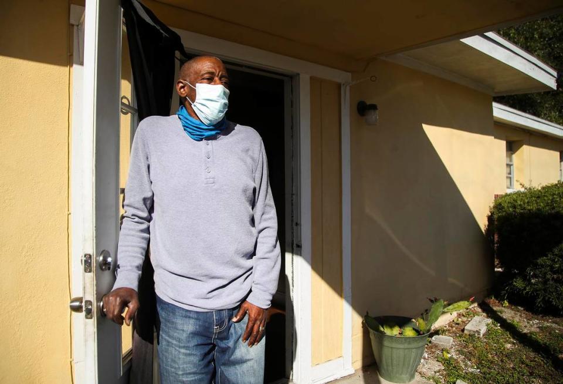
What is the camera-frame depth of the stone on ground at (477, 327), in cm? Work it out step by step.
Opposite edges: (481, 316), (472, 334)
Physical size across the line of sight ≈ 24.3 cm
Apparent size = √((481 − 472)² + (334 − 316)²) = 20 px
Focal length ≈ 390 px
Distance = focal length × physical size ÷ apparent size = 390 × 24.3 ÷ 20 = 473.9 cm
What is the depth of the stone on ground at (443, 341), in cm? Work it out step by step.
Opposite edges: (430, 339), (453, 343)
Physical size across the line of sight ≈ 24.5 cm
Apparent size = √((453 − 430)² + (343 − 339)²) = 23 px
Distance = focal length × physical size ÷ apparent size = 390 × 24.5 ÷ 23 = 415.4 cm
